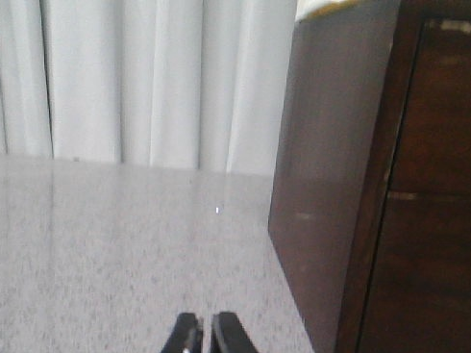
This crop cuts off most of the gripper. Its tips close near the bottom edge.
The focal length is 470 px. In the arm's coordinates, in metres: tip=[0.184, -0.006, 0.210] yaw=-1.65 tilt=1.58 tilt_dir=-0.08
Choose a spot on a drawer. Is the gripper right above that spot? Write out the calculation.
Drawer: pixel (457, 143)
Where the gripper would land: below the picture
Offset right in the picture: about 0.121 m
Offset up in the picture: about 0.130 m
Picture right, in the arm's axes = (cos(yaw), sin(yaw)) = (cos(-1.65), sin(-1.65)) = (-0.079, -0.997)
Picture up, in the arm's axes = (-sin(yaw), cos(yaw)) = (0.997, -0.079)
Move = offset right * picture right + offset up * picture up = 0.121 * (-0.079, -0.997) + 0.130 * (0.997, -0.079) = (0.120, -0.131) m
New position = tip + move = (0.184, -0.006) + (0.120, -0.131) = (0.304, -0.137) m
Length of the move = sqrt(0.120^2 + (-0.131)^2) = 0.178 m
Lined up (within 0.02 m)? 0.178 >= 0.02, so no
